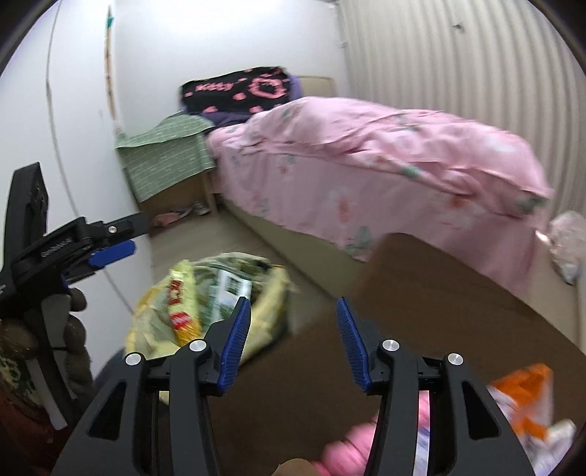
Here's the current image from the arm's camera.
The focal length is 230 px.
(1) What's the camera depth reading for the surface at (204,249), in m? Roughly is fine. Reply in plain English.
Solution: By my estimate, the surface at (204,249) is 1.3 meters from the camera.
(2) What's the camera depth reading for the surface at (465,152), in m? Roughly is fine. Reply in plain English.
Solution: By my estimate, the surface at (465,152) is 0.3 meters from the camera.
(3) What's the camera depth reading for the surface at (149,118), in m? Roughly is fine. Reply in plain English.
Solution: By my estimate, the surface at (149,118) is 1.3 meters from the camera.
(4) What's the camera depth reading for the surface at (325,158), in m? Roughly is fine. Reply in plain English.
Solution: By my estimate, the surface at (325,158) is 0.6 meters from the camera.
